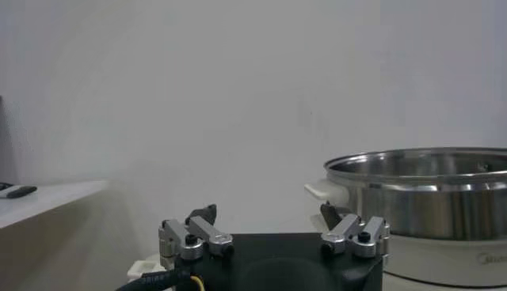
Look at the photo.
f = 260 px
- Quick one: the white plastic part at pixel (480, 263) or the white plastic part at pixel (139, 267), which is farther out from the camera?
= white plastic part at pixel (139, 267)
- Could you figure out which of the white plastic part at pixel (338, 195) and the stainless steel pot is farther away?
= white plastic part
